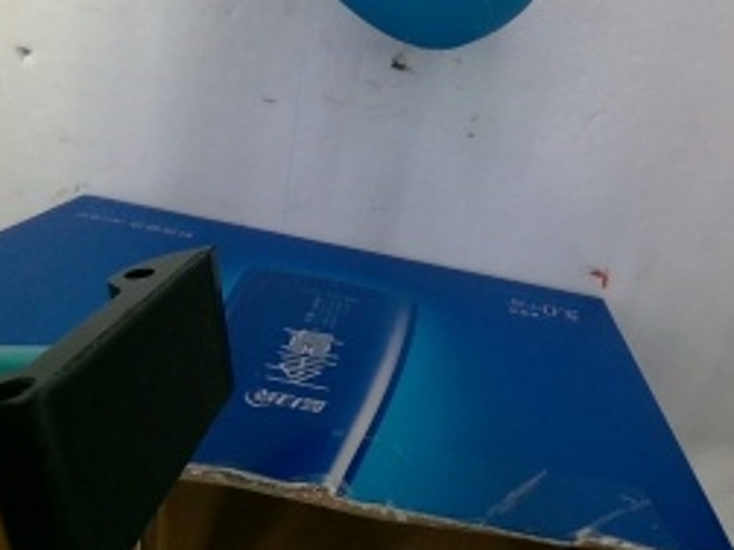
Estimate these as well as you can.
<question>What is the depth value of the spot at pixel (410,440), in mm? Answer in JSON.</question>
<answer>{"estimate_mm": 177}</answer>
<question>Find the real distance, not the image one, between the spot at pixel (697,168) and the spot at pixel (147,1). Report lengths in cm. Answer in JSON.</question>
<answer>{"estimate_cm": 24.7}</answer>
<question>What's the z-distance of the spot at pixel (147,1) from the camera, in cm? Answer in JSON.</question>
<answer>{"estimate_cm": 27.3}</answer>
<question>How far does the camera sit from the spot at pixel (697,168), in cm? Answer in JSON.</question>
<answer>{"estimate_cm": 26.8}</answer>
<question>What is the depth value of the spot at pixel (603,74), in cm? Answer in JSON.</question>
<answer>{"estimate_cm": 25.9}</answer>
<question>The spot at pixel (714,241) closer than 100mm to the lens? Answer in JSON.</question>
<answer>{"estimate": false}</answer>
